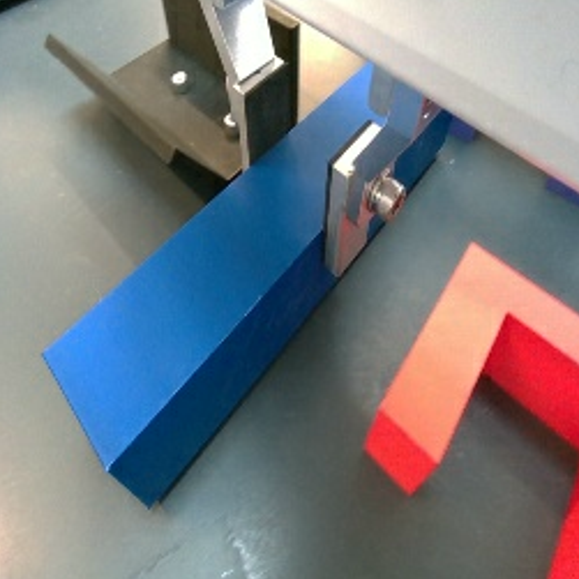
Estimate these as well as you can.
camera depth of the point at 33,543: 12 cm
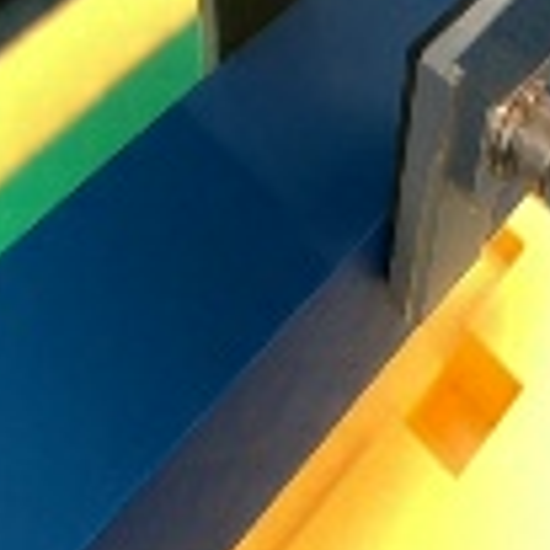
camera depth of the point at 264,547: 23 cm
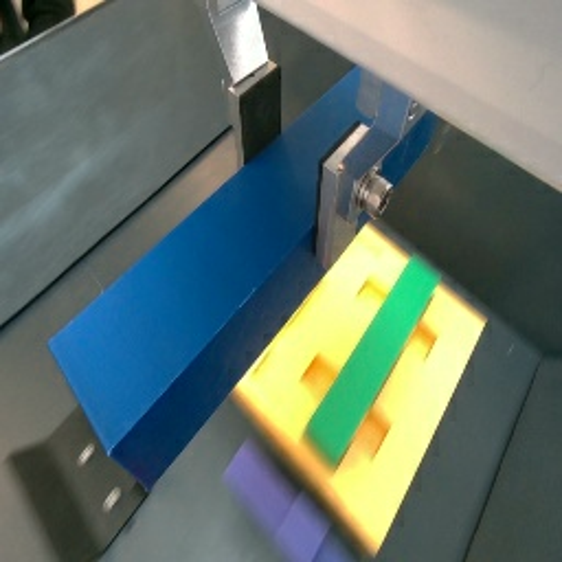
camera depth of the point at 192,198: 54 cm
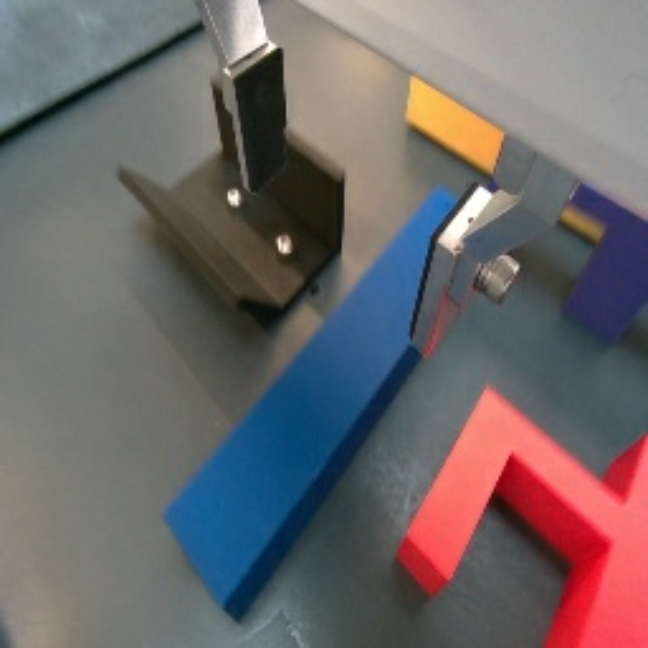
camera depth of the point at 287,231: 27 cm
